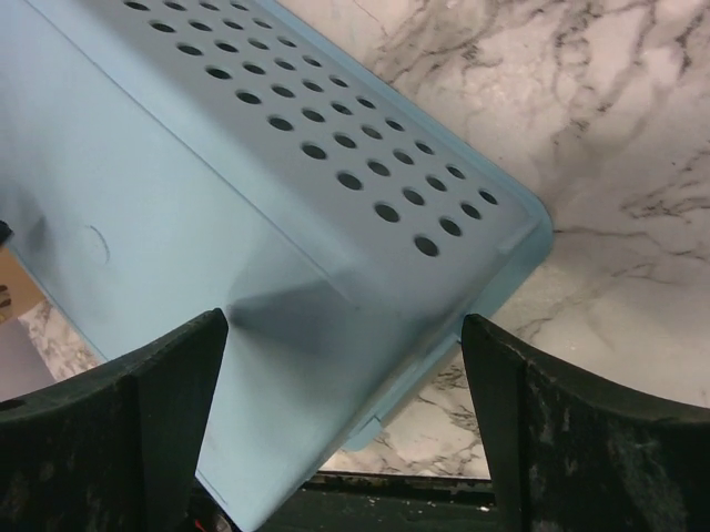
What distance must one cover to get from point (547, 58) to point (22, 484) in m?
0.170

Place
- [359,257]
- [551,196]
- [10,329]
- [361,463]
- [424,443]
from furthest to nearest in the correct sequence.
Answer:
[10,329] > [361,463] > [424,443] > [551,196] > [359,257]

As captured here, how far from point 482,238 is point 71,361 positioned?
616 millimetres

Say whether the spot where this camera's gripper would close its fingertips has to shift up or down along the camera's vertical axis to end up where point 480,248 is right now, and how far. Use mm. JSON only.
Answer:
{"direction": "up", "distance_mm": 26}

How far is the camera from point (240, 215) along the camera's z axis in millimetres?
128

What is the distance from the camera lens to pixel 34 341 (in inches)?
25.04

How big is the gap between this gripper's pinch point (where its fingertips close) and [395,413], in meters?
0.118

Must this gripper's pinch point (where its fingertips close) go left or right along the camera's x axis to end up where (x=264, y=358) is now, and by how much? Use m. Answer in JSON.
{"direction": "left", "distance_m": 0.025}

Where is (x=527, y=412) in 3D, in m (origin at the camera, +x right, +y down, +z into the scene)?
(0.036, 0.030, 0.091)

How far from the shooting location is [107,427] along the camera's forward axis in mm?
82

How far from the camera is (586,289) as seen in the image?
0.163 metres

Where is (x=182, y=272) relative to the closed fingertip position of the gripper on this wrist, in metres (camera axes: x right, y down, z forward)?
(-0.058, -0.018, 0.007)

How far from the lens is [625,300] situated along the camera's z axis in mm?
157

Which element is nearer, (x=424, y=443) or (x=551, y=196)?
(x=551, y=196)

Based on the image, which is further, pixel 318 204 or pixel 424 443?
pixel 424 443

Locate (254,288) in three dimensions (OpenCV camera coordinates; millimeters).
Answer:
(-32, 6, 135)

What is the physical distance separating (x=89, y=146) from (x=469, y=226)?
14.3 centimetres

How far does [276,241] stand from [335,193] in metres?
0.021

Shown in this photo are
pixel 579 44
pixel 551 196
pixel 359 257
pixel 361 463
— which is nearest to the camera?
pixel 359 257

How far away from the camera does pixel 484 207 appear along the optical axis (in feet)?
0.480

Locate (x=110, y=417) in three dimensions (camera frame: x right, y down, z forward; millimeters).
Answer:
(-48, 29, 83)

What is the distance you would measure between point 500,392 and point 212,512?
46.0 cm

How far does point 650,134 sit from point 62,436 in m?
0.169

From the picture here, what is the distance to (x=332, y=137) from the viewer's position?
0.140 meters

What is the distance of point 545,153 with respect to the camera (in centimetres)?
15.4

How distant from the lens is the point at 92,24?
0.140 m

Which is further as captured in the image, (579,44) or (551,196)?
(551,196)
